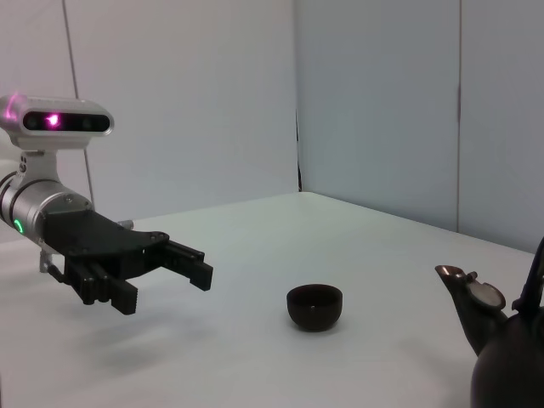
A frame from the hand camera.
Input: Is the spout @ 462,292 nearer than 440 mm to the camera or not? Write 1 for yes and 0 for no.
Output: 1
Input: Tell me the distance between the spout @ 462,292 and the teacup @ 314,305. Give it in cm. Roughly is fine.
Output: 18 cm.
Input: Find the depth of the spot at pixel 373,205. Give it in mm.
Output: 882 mm.
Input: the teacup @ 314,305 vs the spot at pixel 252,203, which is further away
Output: The spot at pixel 252,203.
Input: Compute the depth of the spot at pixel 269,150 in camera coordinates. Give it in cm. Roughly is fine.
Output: 100 cm.
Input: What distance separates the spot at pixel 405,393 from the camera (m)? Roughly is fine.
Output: 0.37 m.
